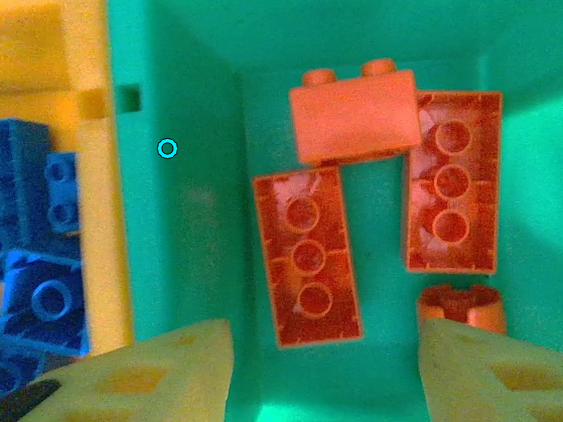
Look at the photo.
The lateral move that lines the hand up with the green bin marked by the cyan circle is 1.5 inches to the left.
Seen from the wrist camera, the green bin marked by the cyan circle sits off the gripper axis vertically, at 1.6 inches up.
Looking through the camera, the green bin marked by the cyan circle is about 3.8 inches away.
